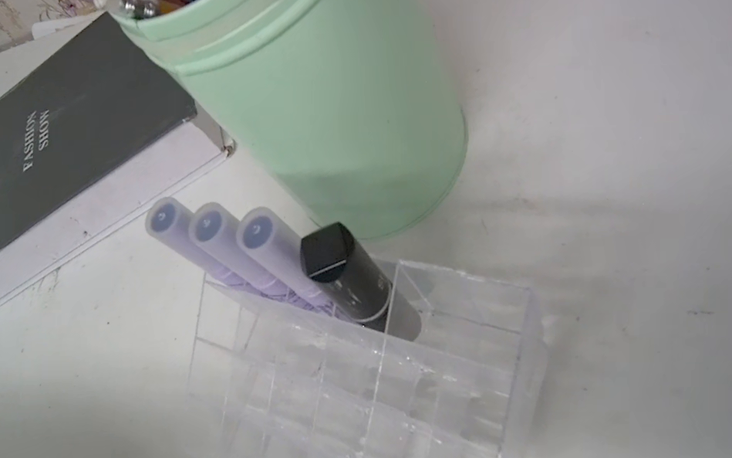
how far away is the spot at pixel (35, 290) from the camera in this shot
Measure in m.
0.382 m
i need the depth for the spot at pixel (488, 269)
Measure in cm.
25.5 cm
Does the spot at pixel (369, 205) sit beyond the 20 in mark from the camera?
no
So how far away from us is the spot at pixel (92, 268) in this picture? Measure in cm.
36.7 cm
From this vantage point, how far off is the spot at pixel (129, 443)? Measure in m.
0.290 m
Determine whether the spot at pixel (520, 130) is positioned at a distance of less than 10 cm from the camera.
no
